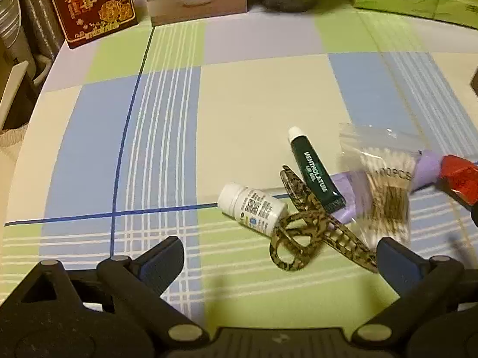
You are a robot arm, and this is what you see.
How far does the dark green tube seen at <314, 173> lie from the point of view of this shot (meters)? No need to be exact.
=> Roughly 0.24 m from the viewpoint.
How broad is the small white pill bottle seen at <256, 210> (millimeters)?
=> 26 mm
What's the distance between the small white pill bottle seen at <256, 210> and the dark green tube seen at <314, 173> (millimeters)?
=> About 55 mm apart.
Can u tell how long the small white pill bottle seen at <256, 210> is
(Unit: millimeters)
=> It measures roughly 45 mm.
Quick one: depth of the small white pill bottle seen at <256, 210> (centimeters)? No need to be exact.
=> About 21 cm.
